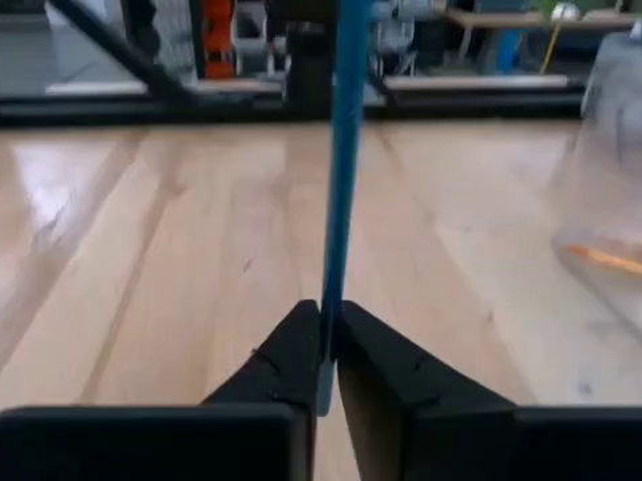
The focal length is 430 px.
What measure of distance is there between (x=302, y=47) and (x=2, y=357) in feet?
1.26

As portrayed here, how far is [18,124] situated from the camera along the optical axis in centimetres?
44.2

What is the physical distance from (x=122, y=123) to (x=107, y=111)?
2.0 centimetres

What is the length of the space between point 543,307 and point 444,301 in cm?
5.1

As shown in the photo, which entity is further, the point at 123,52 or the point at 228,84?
the point at 228,84

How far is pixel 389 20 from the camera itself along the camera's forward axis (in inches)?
75.77

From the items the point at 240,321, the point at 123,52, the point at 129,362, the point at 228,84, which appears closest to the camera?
the point at 129,362

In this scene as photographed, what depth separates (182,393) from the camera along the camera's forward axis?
0.18 metres

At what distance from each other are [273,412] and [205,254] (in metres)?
0.24

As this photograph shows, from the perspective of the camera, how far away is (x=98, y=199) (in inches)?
12.56

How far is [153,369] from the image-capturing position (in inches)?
7.44

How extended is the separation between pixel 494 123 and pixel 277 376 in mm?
495

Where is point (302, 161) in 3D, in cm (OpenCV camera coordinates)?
(-1.7, -7.2, 39.2)

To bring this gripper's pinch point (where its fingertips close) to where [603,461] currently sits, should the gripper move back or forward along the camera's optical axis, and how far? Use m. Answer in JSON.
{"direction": "back", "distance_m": 0.072}

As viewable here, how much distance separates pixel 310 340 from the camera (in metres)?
0.08

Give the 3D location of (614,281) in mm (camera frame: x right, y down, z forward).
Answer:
(165, 23, 257)

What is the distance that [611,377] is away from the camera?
201 mm

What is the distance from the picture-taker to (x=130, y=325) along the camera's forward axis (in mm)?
211

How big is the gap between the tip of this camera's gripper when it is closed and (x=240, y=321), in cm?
11.9

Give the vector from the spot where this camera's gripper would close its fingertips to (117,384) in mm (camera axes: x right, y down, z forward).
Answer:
(-91, 44, 71)

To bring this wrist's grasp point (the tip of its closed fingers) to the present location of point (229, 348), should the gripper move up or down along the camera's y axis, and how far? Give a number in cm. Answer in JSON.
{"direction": "down", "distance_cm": 3.2}

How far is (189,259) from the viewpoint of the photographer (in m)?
0.26

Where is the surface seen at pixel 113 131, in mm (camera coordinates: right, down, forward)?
(-224, -117, 445)

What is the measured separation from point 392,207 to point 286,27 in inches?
9.37

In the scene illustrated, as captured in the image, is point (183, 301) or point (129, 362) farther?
point (183, 301)

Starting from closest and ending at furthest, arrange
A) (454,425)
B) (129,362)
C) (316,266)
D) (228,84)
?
1. (454,425)
2. (129,362)
3. (316,266)
4. (228,84)

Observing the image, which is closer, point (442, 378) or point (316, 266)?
point (442, 378)
